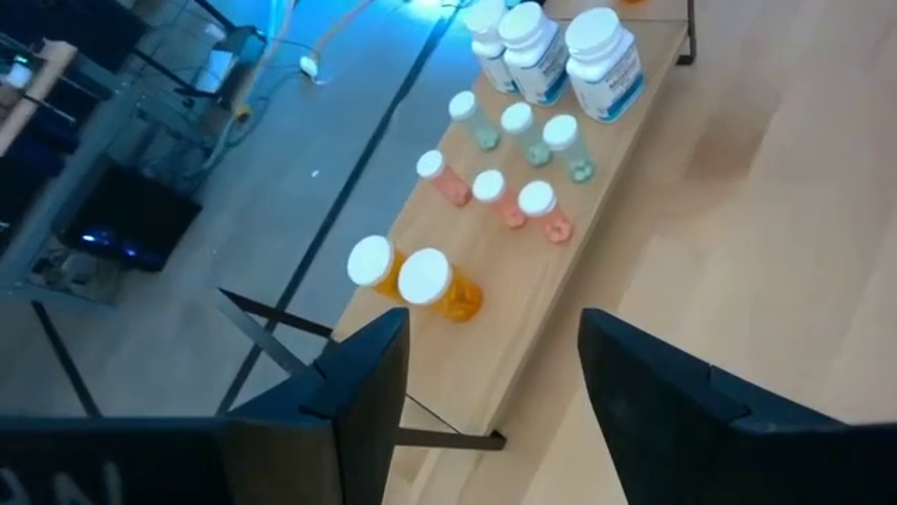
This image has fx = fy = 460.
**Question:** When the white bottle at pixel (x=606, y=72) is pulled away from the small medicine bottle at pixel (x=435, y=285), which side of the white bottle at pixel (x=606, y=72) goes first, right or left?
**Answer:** right

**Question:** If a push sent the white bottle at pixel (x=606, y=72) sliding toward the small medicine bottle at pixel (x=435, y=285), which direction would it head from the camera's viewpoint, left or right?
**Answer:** left

